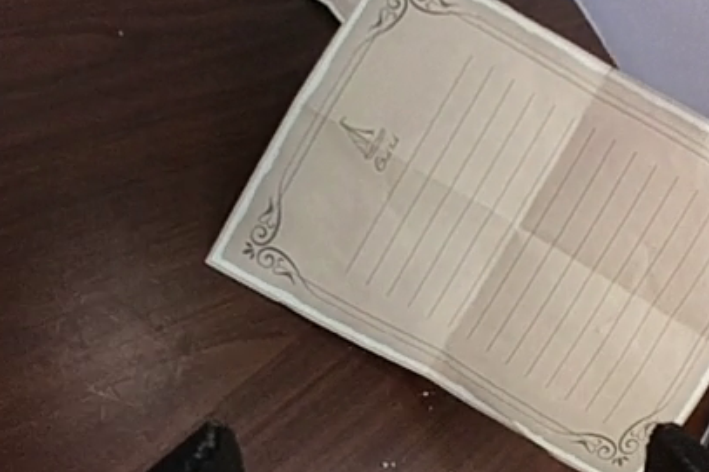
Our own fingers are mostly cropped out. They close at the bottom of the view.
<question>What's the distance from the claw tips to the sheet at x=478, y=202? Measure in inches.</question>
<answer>7 inches</answer>
